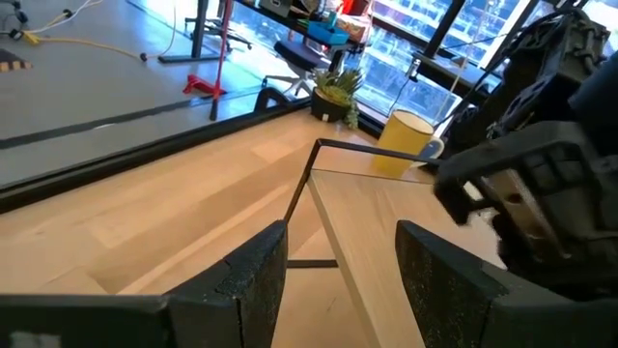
Compare point (204, 97) with point (115, 292): which one is closer to the camera?
=> point (115, 292)
Length of the straight line joining point (338, 19) and point (146, 91), in m? Digits only.
=> 1.4
Length of the straight line joining point (26, 174) and point (115, 292), in m? Digits only.
=> 1.5
What distance is point (338, 19) from the camera at, in m? Digits only.
=> 2.1
Is point (426, 16) nearer the camera than point (146, 91), or is it the reverse?
=> point (146, 91)
Is point (26, 174) in excess of 2.3 m from the lens? Write 1 for yes and 0 for no.
=> 0
